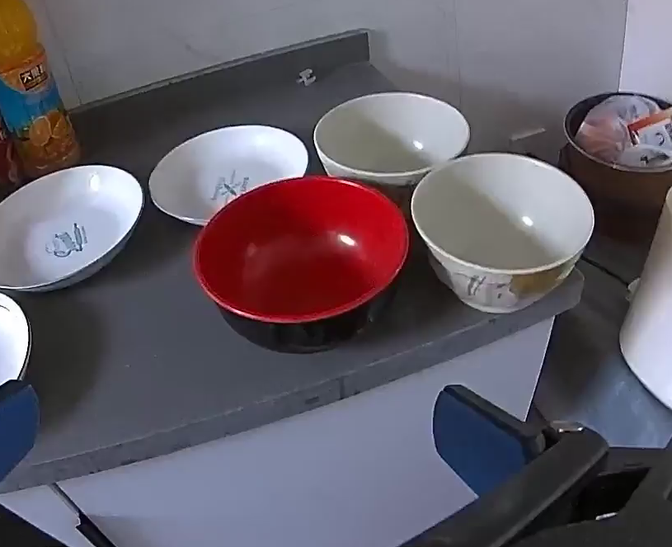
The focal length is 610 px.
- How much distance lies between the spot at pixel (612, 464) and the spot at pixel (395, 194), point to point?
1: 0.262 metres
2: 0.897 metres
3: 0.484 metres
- 3: 0.484 metres
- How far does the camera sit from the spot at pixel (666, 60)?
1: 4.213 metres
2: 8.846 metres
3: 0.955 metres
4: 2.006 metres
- 3: 0.955 metres
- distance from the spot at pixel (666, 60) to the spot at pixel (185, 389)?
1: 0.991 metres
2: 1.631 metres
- 1: 0.991 metres
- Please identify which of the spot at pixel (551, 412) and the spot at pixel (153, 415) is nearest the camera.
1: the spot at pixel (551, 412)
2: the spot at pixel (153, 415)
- 2: the spot at pixel (153, 415)
